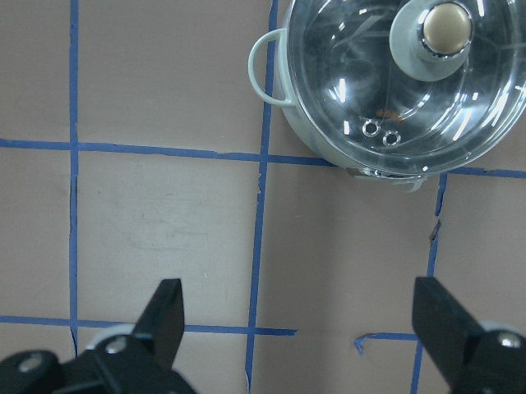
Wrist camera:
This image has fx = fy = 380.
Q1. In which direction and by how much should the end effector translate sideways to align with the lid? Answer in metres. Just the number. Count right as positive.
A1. 0.138

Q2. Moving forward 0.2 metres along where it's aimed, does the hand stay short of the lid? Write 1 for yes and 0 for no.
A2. 1

